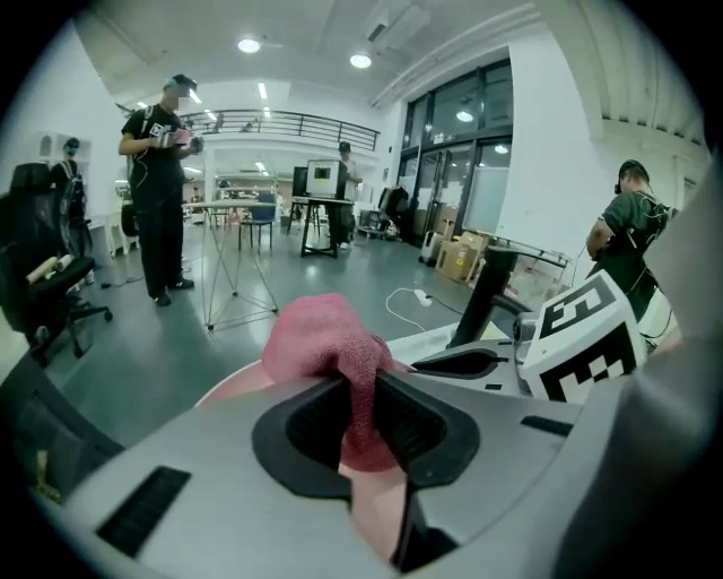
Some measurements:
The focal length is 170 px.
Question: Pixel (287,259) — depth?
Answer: Approx. 2.042 m.

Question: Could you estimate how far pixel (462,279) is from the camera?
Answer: Approx. 2.325 m.

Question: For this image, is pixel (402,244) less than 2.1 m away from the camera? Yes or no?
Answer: No.

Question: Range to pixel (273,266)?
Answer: Approx. 1.787 m.

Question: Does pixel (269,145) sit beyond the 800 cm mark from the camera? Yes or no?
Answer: No.

